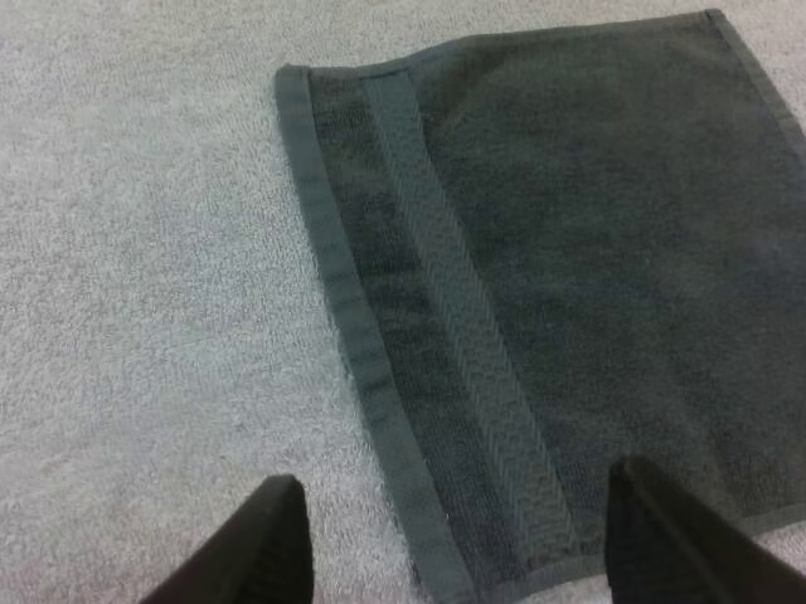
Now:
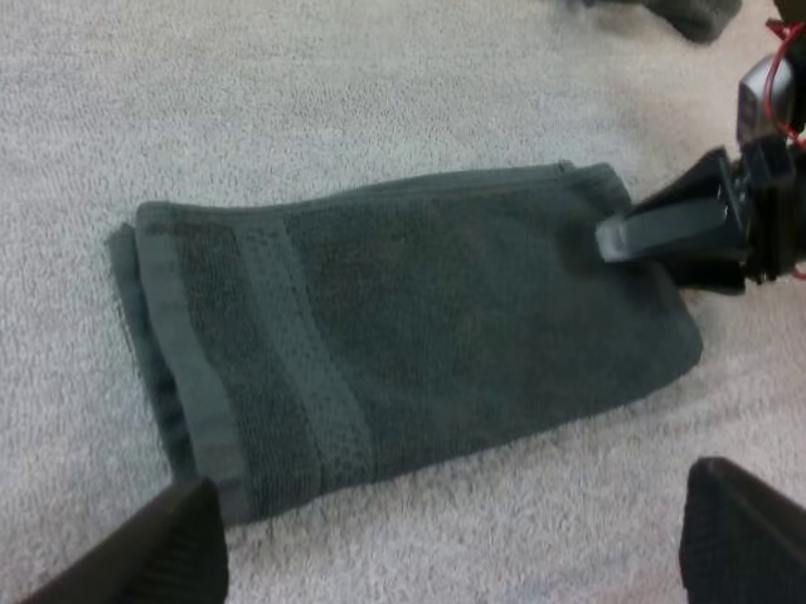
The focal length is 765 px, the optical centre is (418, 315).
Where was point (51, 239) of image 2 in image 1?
[224, 169]
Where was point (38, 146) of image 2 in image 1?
[210, 98]
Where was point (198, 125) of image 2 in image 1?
[339, 63]
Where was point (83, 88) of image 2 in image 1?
[243, 48]
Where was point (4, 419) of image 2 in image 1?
[196, 309]
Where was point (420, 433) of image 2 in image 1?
[560, 310]
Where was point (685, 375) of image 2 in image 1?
out of view
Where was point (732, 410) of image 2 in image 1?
out of view
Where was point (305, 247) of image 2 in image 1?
[439, 154]
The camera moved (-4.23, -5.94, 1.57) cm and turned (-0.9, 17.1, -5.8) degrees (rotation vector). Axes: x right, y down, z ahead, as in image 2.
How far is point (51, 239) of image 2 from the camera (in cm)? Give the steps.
Same point in image 1: (224, 169)
Lens distortion: small
With the camera's turn undone = (224, 169) rotated by (0.9, -17.1, 5.8) degrees = (-29, 102)
Disparity in y = 102 - 239 = -137 px
Pixels from centre = 102 - 315 = -213 px
Depth = (focal length * move down - pixels from centre * move ahead) / disparity = (765 * (-5.94) - (-213) * 1.57) / (-137) = (-4544.1 - (-334.41)) / (-137) = -4209.69 / (-137) = 30.7 cm
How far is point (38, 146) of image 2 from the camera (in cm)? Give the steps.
Same point in image 1: (210, 98)
Lens distortion: small
With the camera's turn undone = (210, 98) rotated by (0.9, -17.1, 5.8) degrees = (-38, 19)
Disparity in y = 19 - 146 = -127 px
Pixels from centre = 19 - 315 = -296 px
Depth = (focal length * move down - pixels from centre * move ahead) / disparity = (765 * (-5.94) - (-296) * 1.57) / (-127) = (-4544.1 - (-464.72)) / (-127) = -4079.38 / (-127) = 32.1 cm
